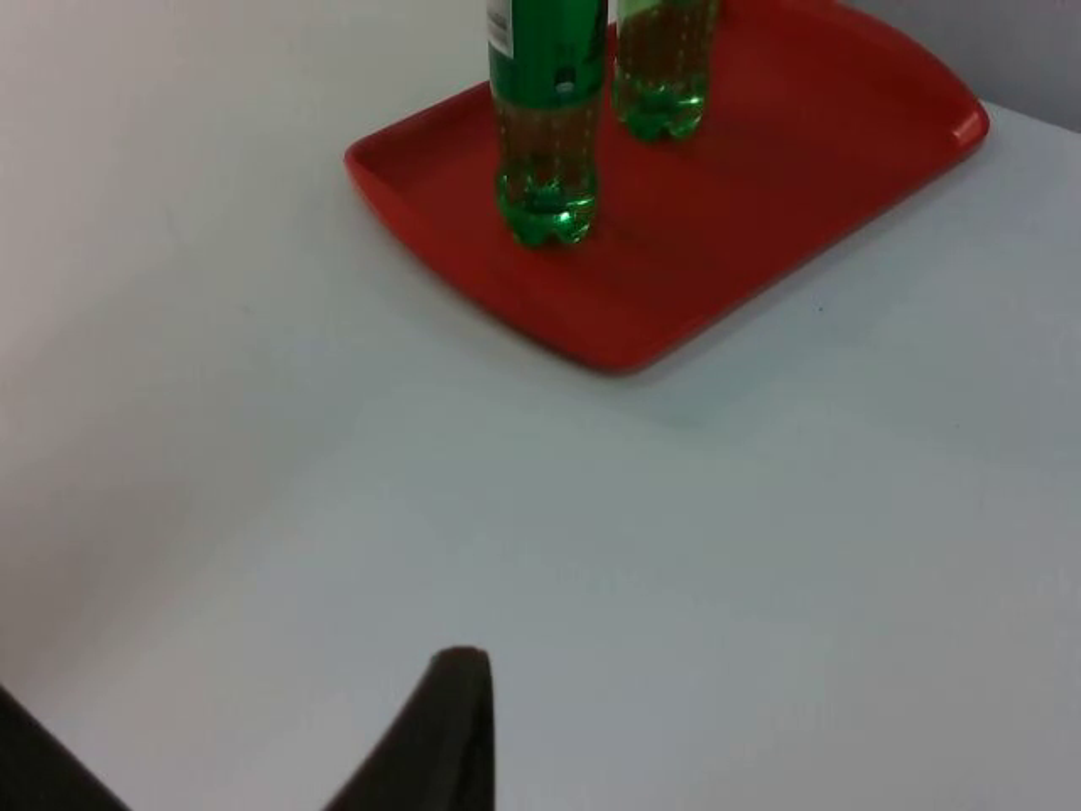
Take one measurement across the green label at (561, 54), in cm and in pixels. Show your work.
Real span ≈ 5.7 cm
Opposite edges: (490, 54), (603, 54)
Apparent span = 603 − 490 = 113 px
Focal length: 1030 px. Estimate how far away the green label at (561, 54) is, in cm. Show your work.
Depth = focal length × real span ÷ apparent span = 1030 × 5.7 ÷ 113 = 52.0 cm
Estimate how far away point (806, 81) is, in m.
0.72
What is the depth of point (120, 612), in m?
0.45
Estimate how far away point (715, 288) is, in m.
0.58
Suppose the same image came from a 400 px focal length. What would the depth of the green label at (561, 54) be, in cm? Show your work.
Depth = focal length × real span ÷ apparent span = 400 × 5.7 ÷ 113 = 20.2 cm
